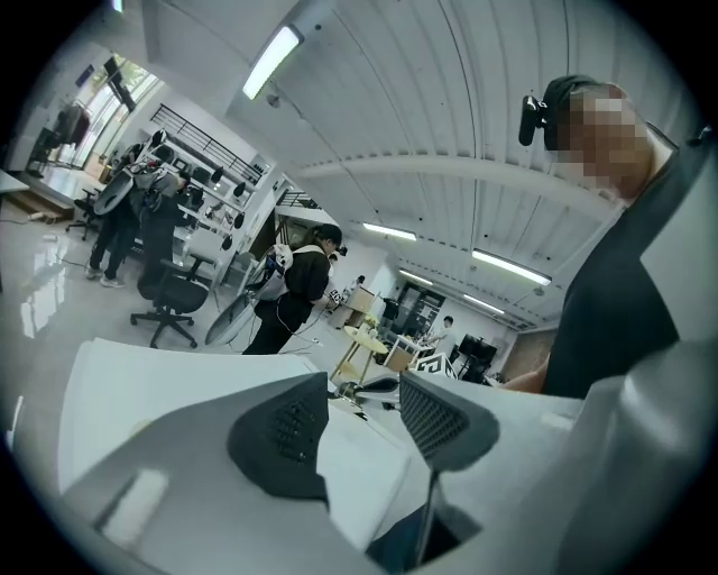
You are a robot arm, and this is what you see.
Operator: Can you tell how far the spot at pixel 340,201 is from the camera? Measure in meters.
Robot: 3.701 meters
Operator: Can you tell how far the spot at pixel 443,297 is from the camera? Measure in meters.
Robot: 4.320 meters
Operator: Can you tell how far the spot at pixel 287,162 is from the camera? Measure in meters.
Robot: 2.793 meters
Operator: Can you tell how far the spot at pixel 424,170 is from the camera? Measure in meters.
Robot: 1.583 meters
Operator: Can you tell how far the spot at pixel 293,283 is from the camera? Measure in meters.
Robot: 1.016 meters
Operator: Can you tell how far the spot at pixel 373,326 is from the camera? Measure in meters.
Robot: 1.901 meters
